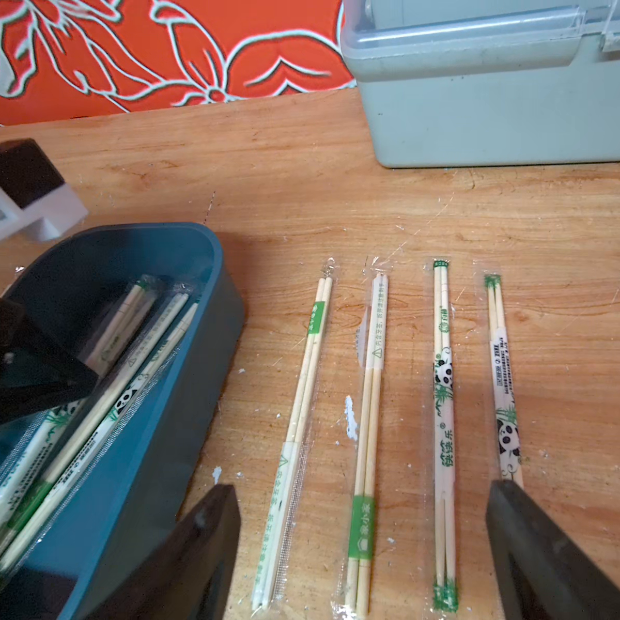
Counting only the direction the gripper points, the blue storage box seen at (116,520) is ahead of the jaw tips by 4 centimetres.
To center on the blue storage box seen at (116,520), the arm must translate left.
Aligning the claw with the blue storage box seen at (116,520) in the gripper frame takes 11 centimetres left and 7 centimetres down.
